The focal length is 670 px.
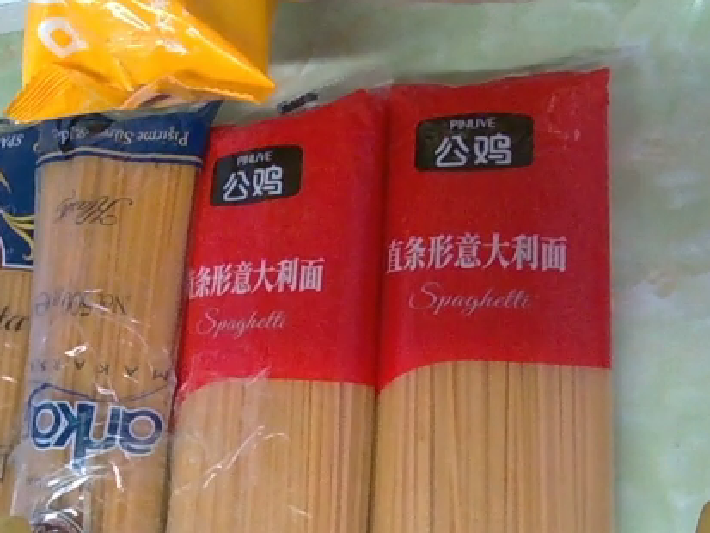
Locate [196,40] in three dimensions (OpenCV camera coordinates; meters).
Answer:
(-0.043, -0.061, 0.181)

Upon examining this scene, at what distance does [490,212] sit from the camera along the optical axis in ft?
0.725

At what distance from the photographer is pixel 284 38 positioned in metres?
0.293

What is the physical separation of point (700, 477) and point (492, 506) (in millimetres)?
71

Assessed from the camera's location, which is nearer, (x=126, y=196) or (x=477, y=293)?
(x=477, y=293)

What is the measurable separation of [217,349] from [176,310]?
2.9cm

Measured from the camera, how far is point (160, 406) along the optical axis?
0.799 ft

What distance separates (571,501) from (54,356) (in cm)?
18.4

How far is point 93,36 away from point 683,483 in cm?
22.5

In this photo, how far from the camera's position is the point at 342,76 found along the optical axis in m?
0.282

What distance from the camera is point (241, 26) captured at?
0.190m

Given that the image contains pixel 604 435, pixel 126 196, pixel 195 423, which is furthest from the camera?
pixel 126 196

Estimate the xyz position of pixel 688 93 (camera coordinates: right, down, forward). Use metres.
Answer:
(0.121, -0.062, 0.242)

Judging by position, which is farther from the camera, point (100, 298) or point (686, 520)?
point (100, 298)

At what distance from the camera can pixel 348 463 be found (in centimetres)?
21.3

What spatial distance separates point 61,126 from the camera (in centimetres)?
26.4

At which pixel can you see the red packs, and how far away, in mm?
(270, 434), 216 mm

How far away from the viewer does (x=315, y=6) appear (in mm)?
293
